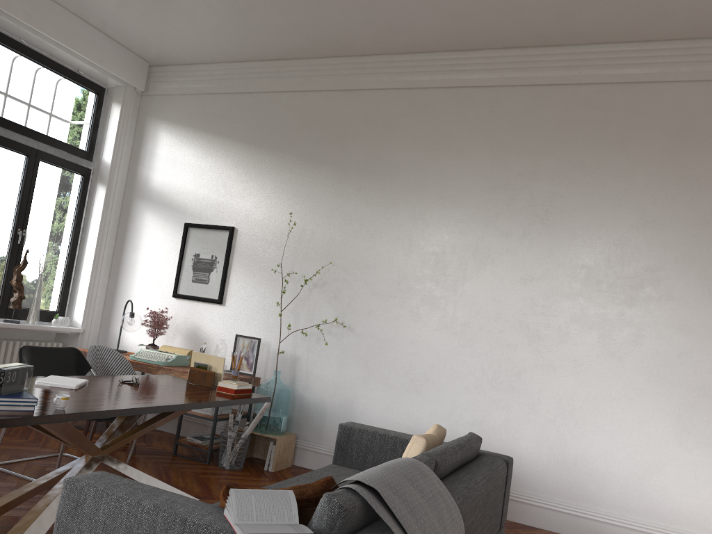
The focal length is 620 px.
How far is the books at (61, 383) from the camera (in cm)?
376.1
